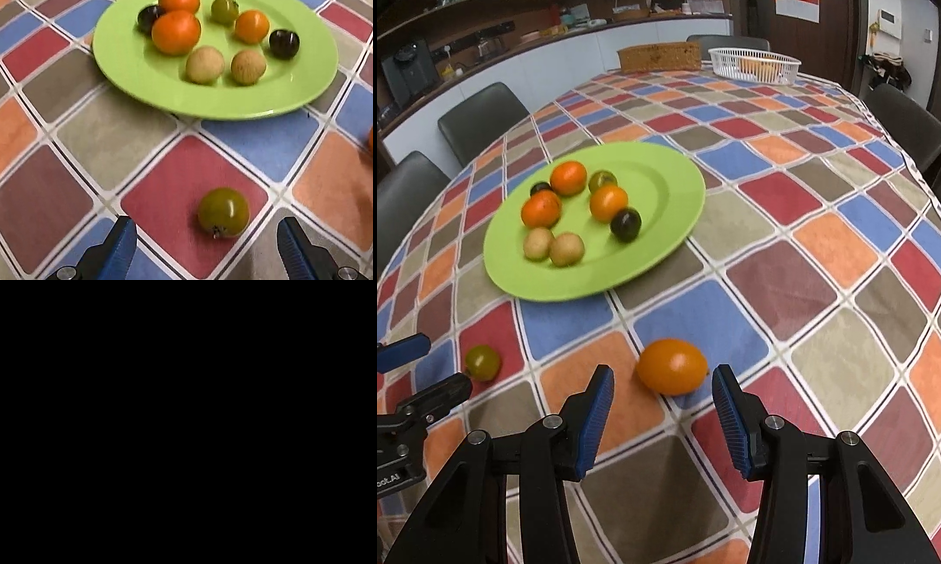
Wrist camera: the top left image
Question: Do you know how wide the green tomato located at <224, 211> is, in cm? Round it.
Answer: 3 cm.

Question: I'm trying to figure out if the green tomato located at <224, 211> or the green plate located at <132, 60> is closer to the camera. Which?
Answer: The green tomato.

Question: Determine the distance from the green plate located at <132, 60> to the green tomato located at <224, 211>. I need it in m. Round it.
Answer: 0.14 m.

